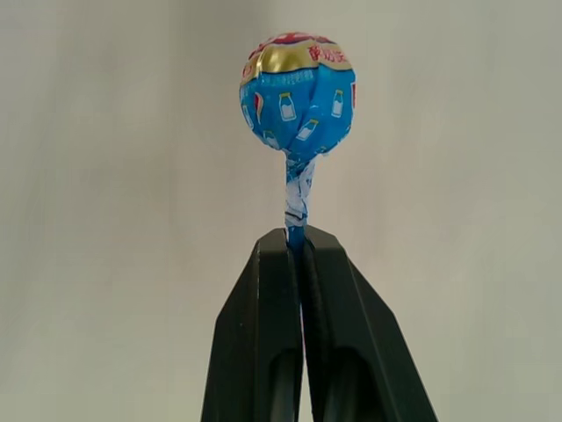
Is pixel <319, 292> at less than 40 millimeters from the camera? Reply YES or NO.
NO
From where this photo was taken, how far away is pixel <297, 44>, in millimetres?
around 84 millimeters
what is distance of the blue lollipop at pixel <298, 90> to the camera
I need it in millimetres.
around 82 millimeters
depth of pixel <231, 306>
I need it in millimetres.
around 68 millimeters
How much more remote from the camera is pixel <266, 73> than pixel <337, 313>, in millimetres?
around 21 millimeters
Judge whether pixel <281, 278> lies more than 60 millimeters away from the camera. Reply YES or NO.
YES
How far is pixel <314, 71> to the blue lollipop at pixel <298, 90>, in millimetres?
around 6 millimeters
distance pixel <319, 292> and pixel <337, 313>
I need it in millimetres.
around 6 millimeters
